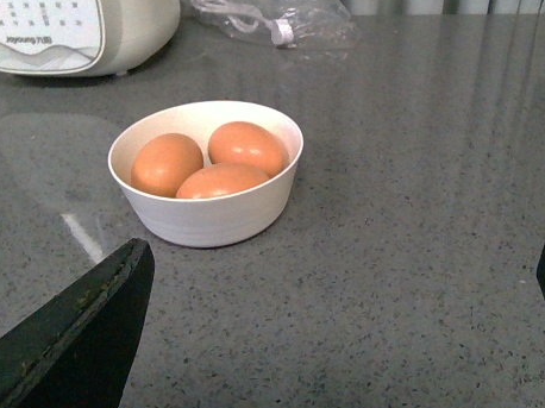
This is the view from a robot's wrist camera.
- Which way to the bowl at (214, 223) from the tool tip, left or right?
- Going by the photo, left.
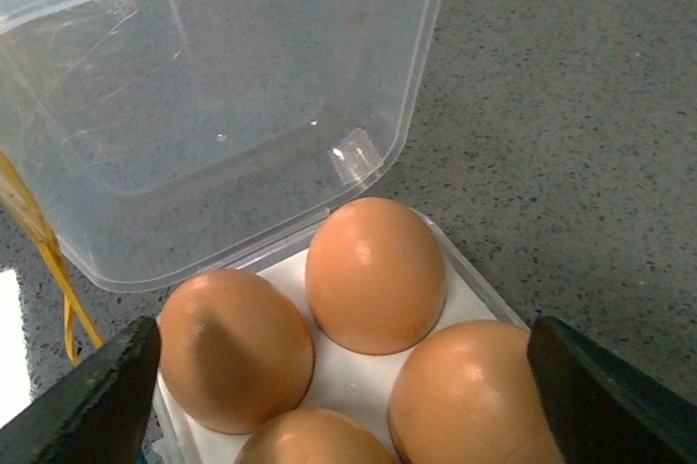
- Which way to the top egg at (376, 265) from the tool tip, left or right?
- Going by the photo, right.
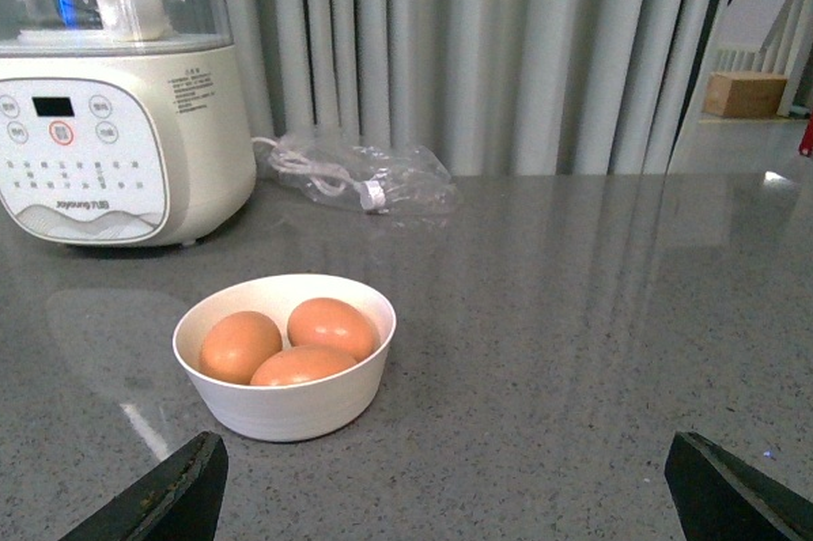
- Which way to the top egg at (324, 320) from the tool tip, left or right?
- Going by the photo, left.
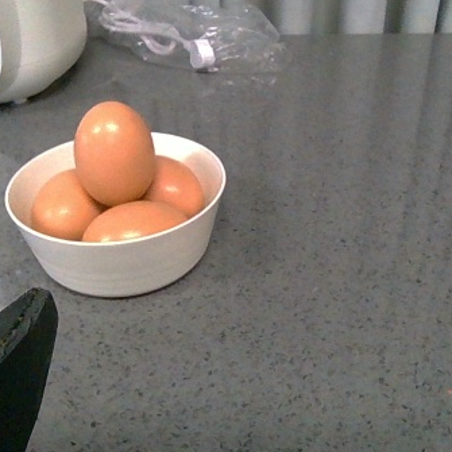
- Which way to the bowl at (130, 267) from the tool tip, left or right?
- Going by the photo, left.
